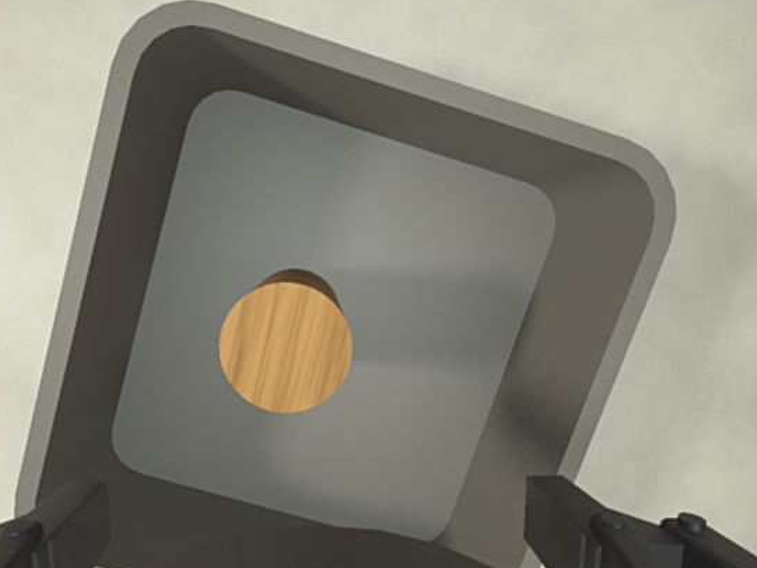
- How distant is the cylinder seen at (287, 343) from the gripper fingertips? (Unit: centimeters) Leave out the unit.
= 6
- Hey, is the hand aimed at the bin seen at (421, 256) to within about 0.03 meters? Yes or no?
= No.
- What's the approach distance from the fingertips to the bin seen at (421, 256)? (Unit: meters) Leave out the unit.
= 0.12
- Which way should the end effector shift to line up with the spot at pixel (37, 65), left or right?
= left
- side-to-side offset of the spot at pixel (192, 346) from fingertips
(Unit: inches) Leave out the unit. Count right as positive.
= -2
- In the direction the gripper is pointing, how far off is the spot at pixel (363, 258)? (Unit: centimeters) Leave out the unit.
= 12
